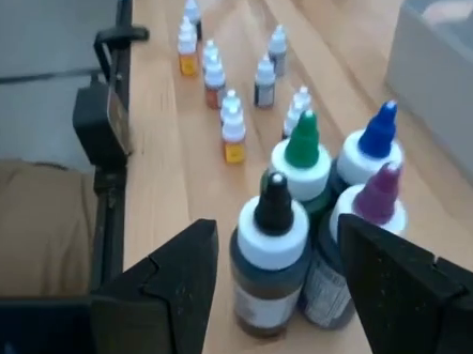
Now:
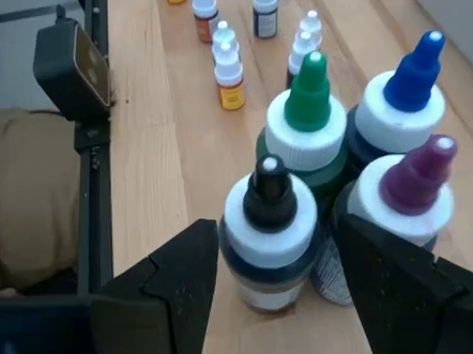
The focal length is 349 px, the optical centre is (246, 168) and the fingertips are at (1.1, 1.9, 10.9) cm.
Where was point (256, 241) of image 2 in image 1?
[261, 241]
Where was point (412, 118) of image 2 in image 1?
[378, 162]
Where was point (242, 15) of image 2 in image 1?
[245, 88]
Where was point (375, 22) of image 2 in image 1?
[353, 99]
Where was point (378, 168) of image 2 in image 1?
[351, 193]
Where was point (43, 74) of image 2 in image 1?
[80, 124]
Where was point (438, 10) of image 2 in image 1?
[405, 92]
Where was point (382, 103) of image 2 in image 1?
[356, 152]
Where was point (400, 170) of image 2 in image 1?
[366, 190]
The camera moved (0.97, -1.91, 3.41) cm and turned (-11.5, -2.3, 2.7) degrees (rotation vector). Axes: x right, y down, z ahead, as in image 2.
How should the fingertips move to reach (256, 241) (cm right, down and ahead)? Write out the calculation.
Same point in image 1: (261, 241)
Lens distortion: small
Corrected for the turn = (261, 241) rotated by (11.5, 2.3, -2.7) degrees = (276, 169)
Disparity in y = 169 - 241 = -72 px
Pixels from centre = 169 - 168 = 1 px
Depth = (focal length * move down - pixels from centre * move ahead) / disparity = (349 * (-1.91) - 1 * 3.41) / (-72) = (-666.59 - 3.41) / (-72) = -670 / (-72) = 9.3 cm
Right of the camera = (x - centre x) * depth / focal length = (256 - 246) * 9.3 / 349 = 0.3 cm
Down from the camera = (y - centre y) * depth / focal length = (241 - 168) * 9.3 / 349 = 1.9 cm
Offset = (right, down, depth) - fingertips = (0.3, 1.9, 9.3) - (1.1, 1.9, 10.9) = (-0.8, 0.0, -1.6) cm
Between the fingers? yes
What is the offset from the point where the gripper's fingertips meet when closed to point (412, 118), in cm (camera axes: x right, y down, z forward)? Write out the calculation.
Same point in image 1: (378, 162)
Lens distortion: small
Corrected for the turn = (378, 162) rotated by (11.5, 2.3, -2.7) degrees = (396, 83)
Disparity in y = 83 - 118 = -35 px
Pixels from centre = 83 - 168 = -85 px
Depth = (focal length * move down - pixels from centre * move ahead) / disparity = (349 * (-1.91) - (-85) * 3.41) / (-35) = (-666.59 - (-289.85)) / (-35) = -376.74 / (-35) = 10.8 cm
Right of the camera = (x - centre x) * depth / focal length = (412 - 246) * 10.8 / 349 = 5.1 cm
Down from the camera = (y - centre y) * depth / focal length = (118 - 168) * 10.8 / 349 = -1.5 cm
Offset = (right, down, depth) - fingertips = (5.1, -1.5, 10.8) - (1.1, 1.9, 10.9) = (4.0, -3.4, -0.1) cm
Between the fingers? no
